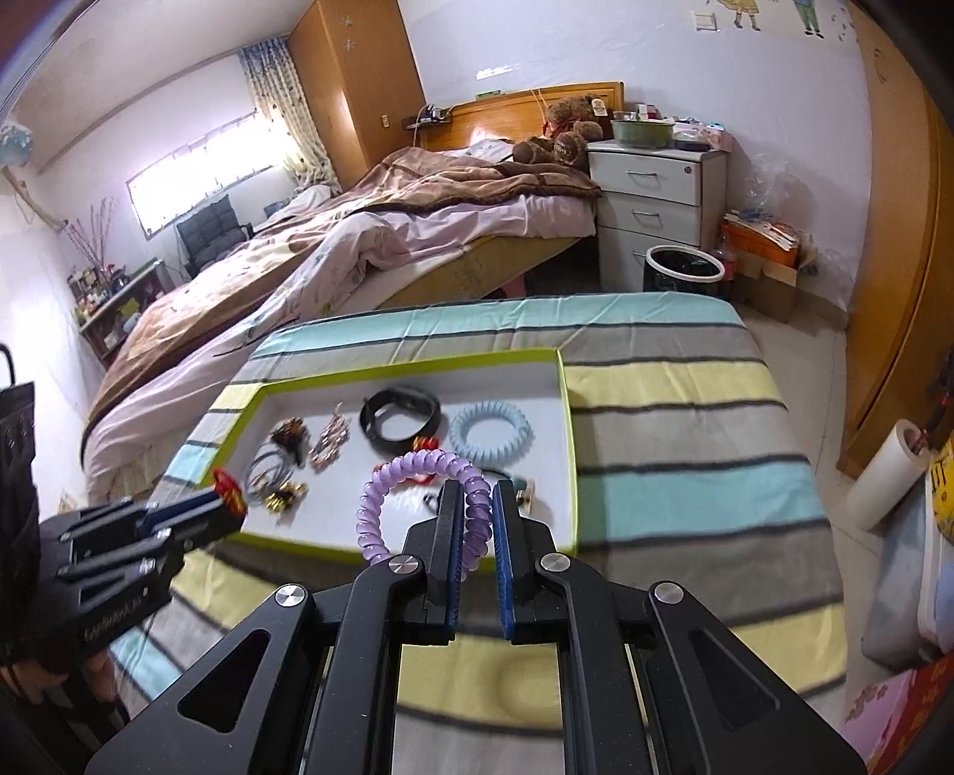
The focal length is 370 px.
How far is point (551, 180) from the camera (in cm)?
101.4
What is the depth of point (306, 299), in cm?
67.2
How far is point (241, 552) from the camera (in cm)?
21.5
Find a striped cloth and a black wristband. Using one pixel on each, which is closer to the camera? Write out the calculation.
Striped cloth: pixel (697, 485), depth ≈ 18.6 cm
Black wristband: pixel (415, 402), depth ≈ 27.3 cm
Depths: 18.6 < 27.3
Closer: striped cloth
